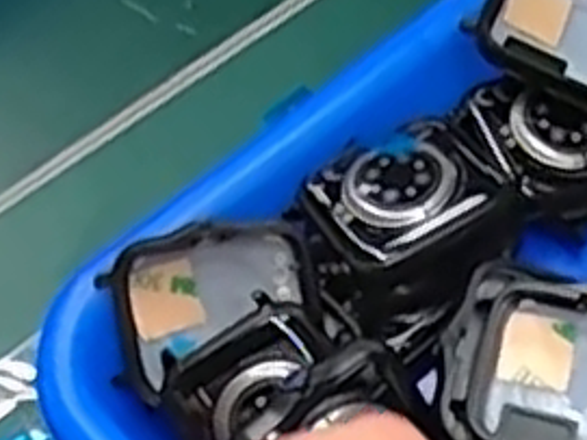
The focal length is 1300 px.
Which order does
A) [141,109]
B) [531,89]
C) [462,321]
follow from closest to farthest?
1. [462,321]
2. [531,89]
3. [141,109]

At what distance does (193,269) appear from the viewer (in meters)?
0.281

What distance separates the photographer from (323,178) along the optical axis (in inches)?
11.35

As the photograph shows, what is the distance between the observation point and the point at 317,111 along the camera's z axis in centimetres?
29.7

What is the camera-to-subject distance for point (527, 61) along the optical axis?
0.300 meters

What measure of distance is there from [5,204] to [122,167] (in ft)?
0.110

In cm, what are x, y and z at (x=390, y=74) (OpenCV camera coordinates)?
(2.3, -3.4, 30.2)

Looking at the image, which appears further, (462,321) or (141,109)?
(141,109)

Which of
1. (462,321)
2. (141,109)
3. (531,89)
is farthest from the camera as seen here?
(141,109)

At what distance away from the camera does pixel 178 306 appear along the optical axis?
0.281m

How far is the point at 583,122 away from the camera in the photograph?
0.295 m

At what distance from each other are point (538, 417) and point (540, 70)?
0.267ft

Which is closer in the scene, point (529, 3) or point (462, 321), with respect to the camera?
point (462, 321)

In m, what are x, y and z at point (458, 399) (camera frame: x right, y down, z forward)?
(0.034, 0.037, 0.268)

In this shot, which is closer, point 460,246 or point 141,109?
point 460,246

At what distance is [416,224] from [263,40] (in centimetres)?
10.8

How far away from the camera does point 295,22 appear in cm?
37.2

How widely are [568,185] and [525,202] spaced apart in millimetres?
14

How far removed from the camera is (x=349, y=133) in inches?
11.65

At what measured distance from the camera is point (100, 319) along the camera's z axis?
0.907ft

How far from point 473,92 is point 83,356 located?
0.354 feet

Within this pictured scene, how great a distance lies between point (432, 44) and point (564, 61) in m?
0.031

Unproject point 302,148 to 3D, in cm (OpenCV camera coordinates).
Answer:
(0.2, -1.6, 29.4)
